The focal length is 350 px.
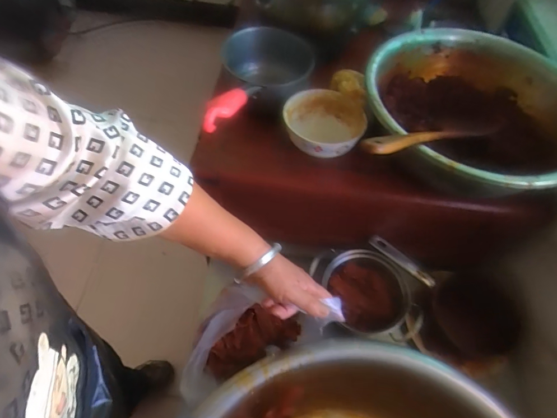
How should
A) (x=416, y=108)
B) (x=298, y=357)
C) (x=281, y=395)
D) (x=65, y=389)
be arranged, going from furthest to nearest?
(x=416, y=108)
(x=281, y=395)
(x=298, y=357)
(x=65, y=389)

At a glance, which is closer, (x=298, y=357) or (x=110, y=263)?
(x=298, y=357)

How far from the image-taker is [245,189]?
0.579 m

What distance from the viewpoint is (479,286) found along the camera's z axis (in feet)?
2.094

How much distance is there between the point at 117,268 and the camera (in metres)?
1.206

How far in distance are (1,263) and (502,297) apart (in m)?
0.709

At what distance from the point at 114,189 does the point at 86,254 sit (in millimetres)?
975

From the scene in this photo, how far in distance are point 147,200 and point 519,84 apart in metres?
0.654

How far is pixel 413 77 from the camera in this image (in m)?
0.674

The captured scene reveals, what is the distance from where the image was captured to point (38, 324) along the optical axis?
0.232m

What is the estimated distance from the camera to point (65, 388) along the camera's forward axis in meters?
0.289

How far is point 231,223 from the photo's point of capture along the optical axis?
40.9 cm

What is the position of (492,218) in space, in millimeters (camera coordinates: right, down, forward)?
(371, 17, 607)

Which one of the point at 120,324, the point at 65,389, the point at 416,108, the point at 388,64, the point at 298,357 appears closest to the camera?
the point at 65,389

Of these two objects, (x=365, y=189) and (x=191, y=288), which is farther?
(x=191, y=288)

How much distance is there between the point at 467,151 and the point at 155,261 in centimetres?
103.5

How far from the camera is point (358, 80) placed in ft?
2.266

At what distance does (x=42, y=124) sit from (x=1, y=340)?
6.51 inches

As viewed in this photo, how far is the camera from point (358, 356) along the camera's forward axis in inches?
19.73

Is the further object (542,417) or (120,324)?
(120,324)

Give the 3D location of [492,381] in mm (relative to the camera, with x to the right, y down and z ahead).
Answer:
(393, 318, 644)

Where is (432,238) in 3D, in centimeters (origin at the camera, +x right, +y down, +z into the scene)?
(31.0, 5.9, 70.3)

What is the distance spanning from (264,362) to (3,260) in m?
0.369
